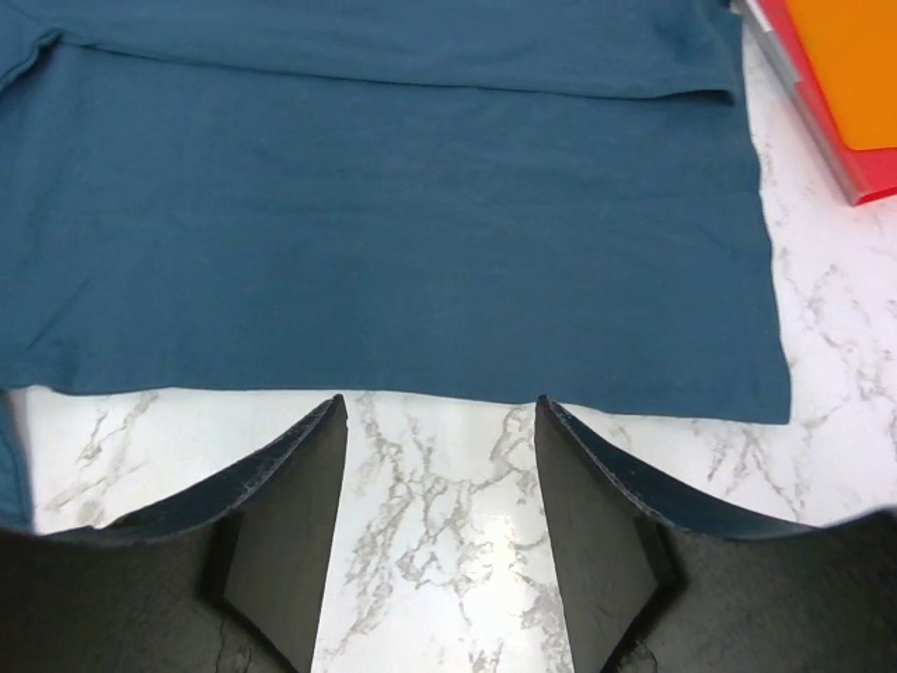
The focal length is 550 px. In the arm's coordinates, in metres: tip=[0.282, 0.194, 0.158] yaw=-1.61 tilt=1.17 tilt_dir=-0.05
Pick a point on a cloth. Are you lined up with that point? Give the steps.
Cloth: pixel (478, 199)
Where the gripper would land if lowered straight down: (433, 462)
Gap right in the image ≈ 0.027 m
Gap up in the image ≈ 0.154 m
Image right, in the arm's axes = (cos(yaw), sin(yaw)) = (cos(-1.61), sin(-1.61)) = (-0.039, -0.999)
Image up, in the arm's axes = (-sin(yaw), cos(yaw)) = (0.999, -0.039)
Move = gap right × image right + gap up × image up = 0.027 × (-0.039, -0.999) + 0.154 × (0.999, -0.039) = (0.153, -0.033) m
Target = tip + move = (0.282, 0.194) + (0.153, -0.033) = (0.435, 0.161) m
Distance to move = √(0.153² + (-0.033)²) = 0.157 m
Lined up (within 0.02 m)? 0.157 ≥ 0.02, so no
